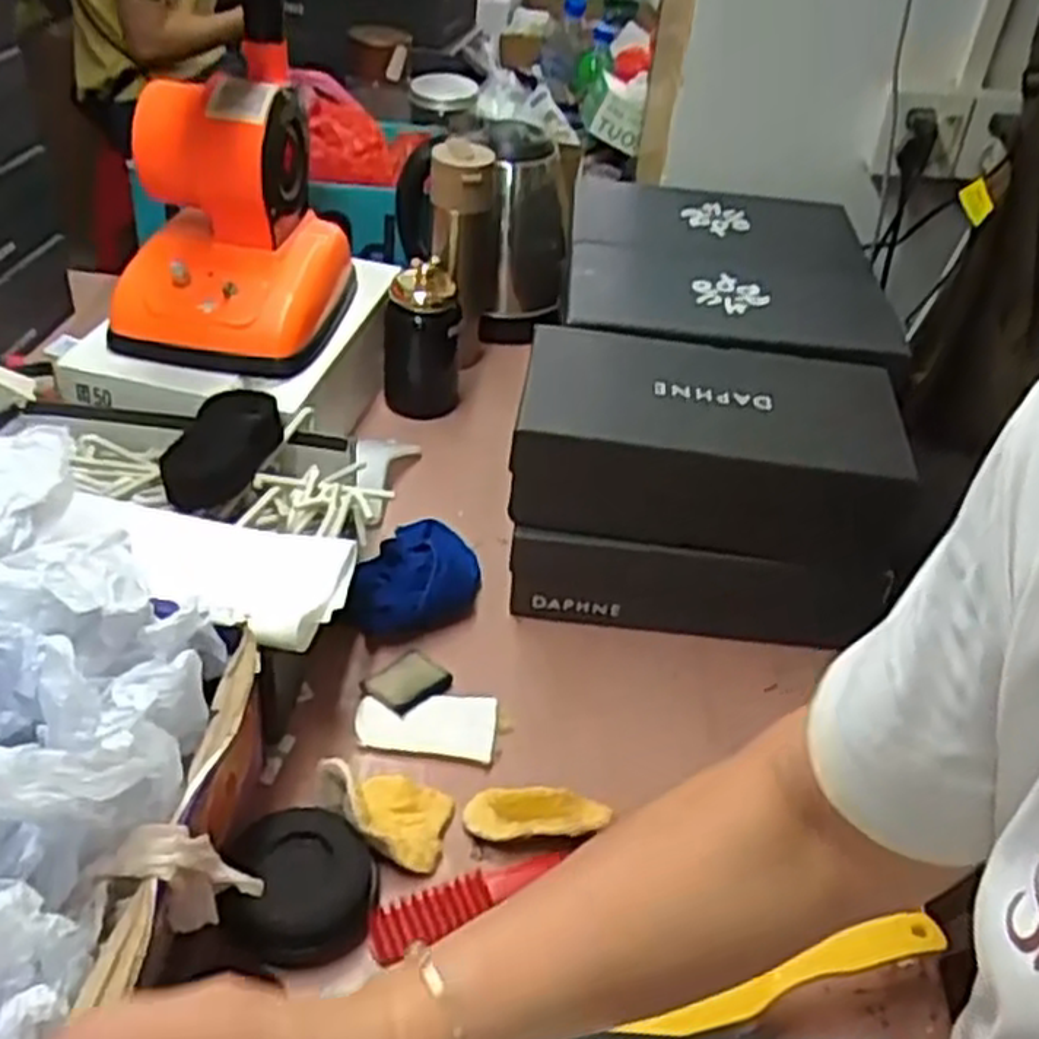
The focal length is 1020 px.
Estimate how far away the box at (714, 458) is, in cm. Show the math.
Edges: (515, 422), (915, 476)
Physical span ≈ 32.5 cm
Span in pixels = √((915 - 515)² + (476 - 422)²) = 404 px
Distance from the camera = focal length · physical span / span in pixels = 1020 · 32.5 / 404 = 82.1 cm
